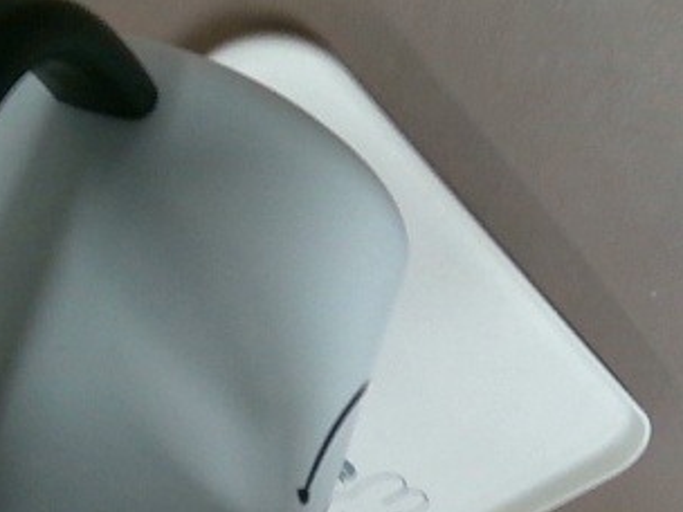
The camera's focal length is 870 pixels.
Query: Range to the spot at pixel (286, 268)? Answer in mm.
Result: 132mm
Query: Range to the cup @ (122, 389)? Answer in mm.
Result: 113mm
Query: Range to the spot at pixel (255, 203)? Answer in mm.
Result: 129mm
